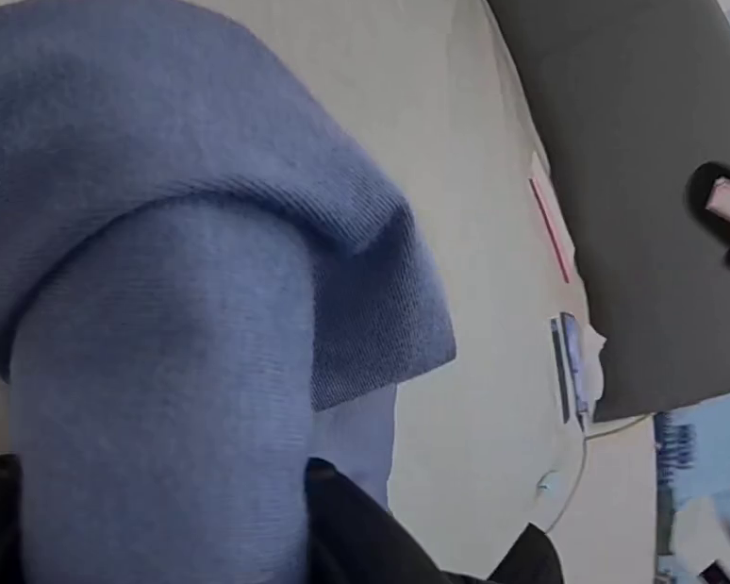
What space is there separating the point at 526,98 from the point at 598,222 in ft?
1.003

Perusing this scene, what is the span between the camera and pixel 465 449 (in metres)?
0.421

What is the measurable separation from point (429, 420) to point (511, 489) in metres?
0.210

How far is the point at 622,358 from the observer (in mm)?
1018

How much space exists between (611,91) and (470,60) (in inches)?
18.33

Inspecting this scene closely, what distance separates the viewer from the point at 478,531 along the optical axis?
42.9cm

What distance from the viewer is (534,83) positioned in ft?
3.663

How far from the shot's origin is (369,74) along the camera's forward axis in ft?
1.322

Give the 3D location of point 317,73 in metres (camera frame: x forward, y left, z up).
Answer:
(0.330, 0.025, 0.140)

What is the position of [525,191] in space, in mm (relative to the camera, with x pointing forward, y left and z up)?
(828, -257, 145)

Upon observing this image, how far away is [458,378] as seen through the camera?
16.83 inches

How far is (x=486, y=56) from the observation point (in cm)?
87.4

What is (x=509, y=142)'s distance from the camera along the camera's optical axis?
0.817 m

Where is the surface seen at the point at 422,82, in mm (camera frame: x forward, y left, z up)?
(516, -66, 202)

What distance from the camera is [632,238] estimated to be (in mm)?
1012

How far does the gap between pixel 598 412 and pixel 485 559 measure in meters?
0.698

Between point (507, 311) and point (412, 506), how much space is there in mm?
300

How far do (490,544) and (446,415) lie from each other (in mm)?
157
